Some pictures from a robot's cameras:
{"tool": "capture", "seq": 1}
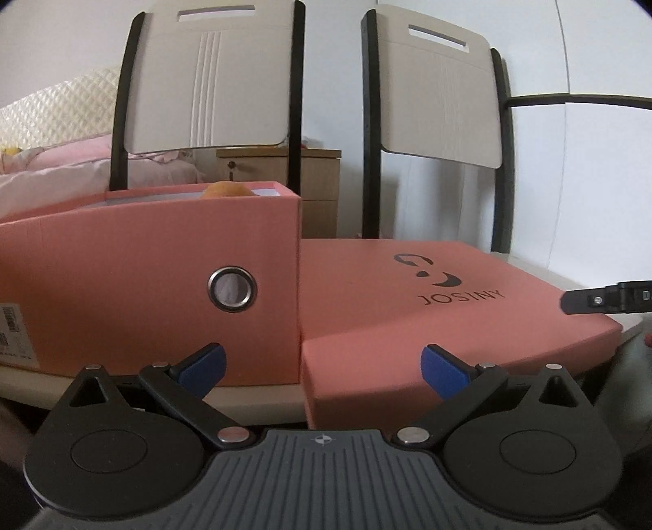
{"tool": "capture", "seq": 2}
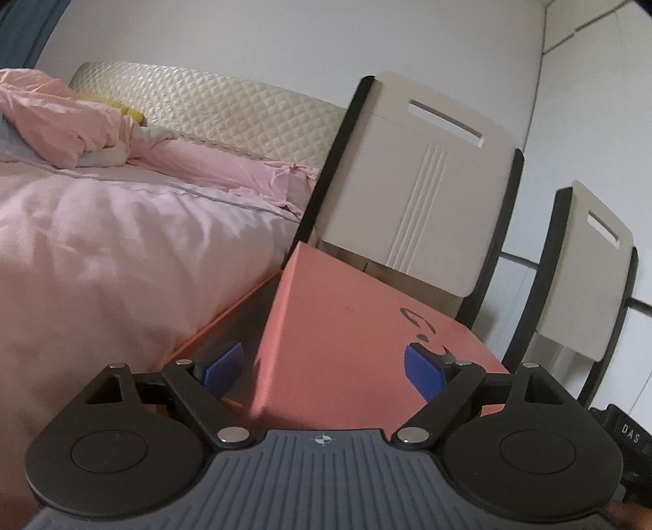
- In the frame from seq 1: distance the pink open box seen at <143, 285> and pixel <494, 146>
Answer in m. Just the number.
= 0.662
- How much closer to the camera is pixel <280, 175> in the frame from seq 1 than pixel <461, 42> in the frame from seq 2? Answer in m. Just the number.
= 0.220
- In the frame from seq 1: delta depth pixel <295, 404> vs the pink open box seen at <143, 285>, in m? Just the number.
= 0.023
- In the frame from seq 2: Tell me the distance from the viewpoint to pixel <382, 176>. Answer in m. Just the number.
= 0.468
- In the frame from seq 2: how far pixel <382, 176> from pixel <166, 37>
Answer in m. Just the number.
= 1.678
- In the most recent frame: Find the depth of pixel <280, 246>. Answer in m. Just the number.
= 0.473
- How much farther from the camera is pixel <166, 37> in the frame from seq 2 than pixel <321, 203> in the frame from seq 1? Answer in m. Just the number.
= 0.174
